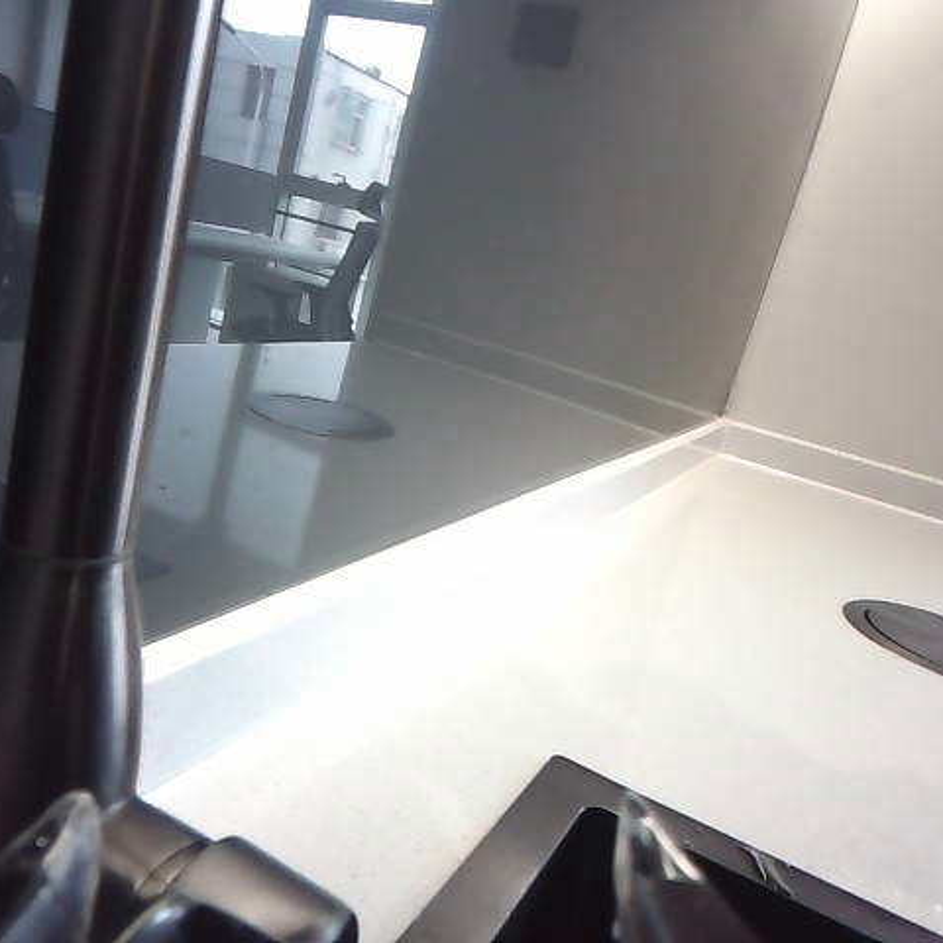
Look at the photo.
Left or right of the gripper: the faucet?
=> Hmm, left.
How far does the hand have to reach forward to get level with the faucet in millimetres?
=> 50 millimeters ahead.
